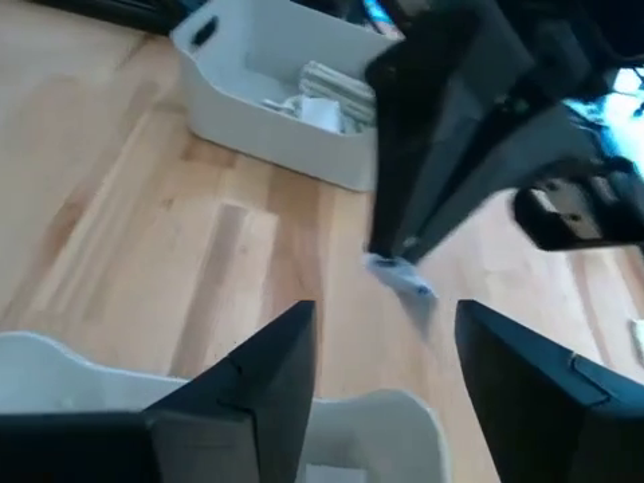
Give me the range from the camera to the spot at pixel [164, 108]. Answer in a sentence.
Its depth is about 40.3 cm.
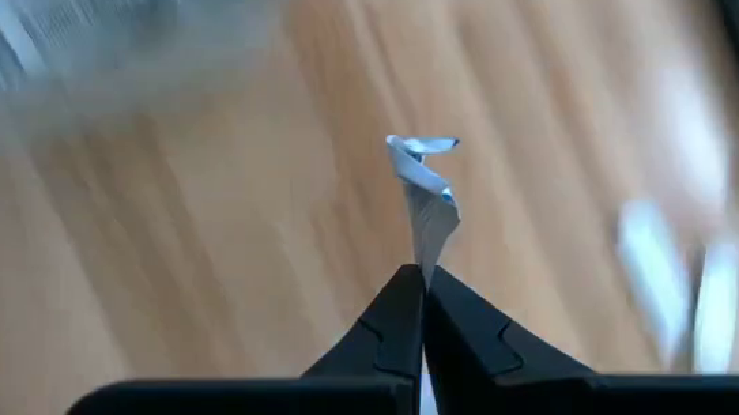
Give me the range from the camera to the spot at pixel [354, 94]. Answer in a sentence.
Its depth is about 24.1 cm.
